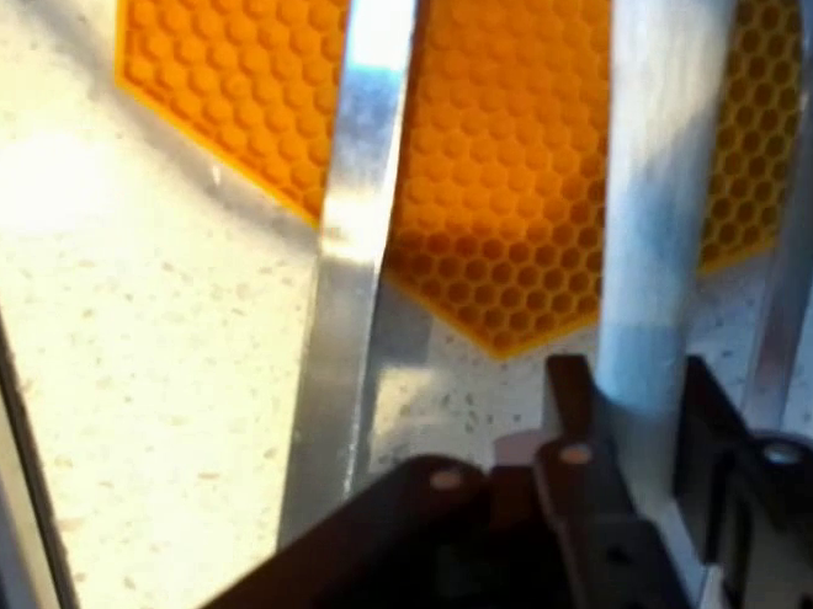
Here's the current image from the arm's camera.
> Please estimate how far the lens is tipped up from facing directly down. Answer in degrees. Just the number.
19
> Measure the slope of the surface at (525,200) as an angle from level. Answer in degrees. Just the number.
2
